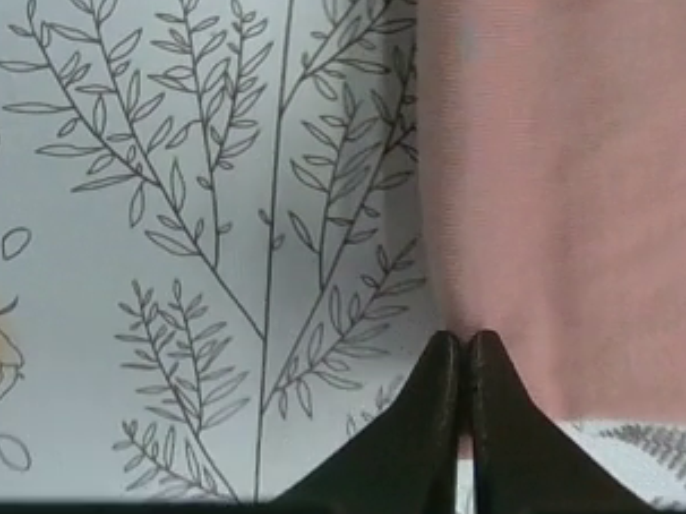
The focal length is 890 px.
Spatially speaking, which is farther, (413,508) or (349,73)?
(349,73)

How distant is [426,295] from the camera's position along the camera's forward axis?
0.550ft

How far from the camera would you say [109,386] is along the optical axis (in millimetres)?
165

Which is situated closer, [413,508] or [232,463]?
[413,508]

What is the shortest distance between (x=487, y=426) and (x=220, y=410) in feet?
0.265

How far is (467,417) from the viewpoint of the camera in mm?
117

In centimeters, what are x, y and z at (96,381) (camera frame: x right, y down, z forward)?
(-4.3, 2.2, 16.4)

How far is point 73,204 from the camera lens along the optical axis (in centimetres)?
15.2

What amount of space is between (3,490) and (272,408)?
0.161 ft

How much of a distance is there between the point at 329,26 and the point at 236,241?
40 millimetres

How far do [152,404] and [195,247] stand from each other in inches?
1.22

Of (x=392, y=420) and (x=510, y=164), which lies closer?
(x=392, y=420)

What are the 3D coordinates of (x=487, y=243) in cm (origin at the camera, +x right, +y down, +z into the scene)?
(2.5, -0.2, 15.1)

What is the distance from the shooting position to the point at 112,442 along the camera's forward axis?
16.9 cm

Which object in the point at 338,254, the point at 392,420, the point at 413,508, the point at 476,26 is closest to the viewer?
the point at 413,508

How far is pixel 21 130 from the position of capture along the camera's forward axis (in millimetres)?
146

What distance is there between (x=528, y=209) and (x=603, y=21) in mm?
34

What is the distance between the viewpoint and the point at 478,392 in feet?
0.371

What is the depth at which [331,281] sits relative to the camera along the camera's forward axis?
0.163m

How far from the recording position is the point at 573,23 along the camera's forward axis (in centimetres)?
14.4

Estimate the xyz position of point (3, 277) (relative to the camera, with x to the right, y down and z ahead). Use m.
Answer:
(-0.055, 0.003, 0.155)

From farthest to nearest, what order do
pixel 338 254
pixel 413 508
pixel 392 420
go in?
pixel 338 254 → pixel 392 420 → pixel 413 508

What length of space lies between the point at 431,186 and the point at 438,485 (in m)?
0.073
